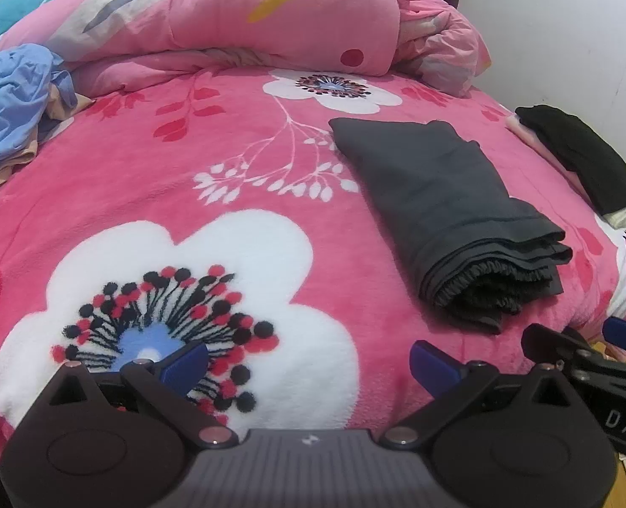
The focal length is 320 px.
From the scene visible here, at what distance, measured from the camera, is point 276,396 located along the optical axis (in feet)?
0.48

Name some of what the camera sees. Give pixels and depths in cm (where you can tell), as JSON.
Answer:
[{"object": "pink flowered blanket", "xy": [180, 182], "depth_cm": 26.1}, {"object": "crumpled blue garment", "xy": [5, 107]}, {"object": "folded black garment", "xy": [576, 157]}, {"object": "folded dark grey garment", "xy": [445, 203], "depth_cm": 18.6}]

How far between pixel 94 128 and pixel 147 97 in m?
0.12

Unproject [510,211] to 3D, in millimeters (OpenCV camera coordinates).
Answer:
(131, -30, 178)

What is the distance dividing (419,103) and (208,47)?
41.8 centimetres

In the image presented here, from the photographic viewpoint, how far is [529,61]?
1.04 metres

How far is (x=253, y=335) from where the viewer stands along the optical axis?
164 millimetres

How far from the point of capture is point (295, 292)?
187 millimetres

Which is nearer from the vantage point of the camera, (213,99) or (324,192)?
(324,192)

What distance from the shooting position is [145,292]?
17.5cm

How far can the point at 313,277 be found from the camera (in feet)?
0.64

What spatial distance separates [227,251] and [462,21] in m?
0.69

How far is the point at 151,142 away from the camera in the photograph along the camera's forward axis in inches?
12.97

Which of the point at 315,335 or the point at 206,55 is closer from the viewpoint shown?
the point at 315,335

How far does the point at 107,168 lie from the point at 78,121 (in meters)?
0.23

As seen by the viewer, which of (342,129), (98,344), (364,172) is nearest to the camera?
(98,344)

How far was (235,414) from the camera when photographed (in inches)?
5.54

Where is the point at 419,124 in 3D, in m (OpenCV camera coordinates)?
(0.128, -0.156, 0.340)
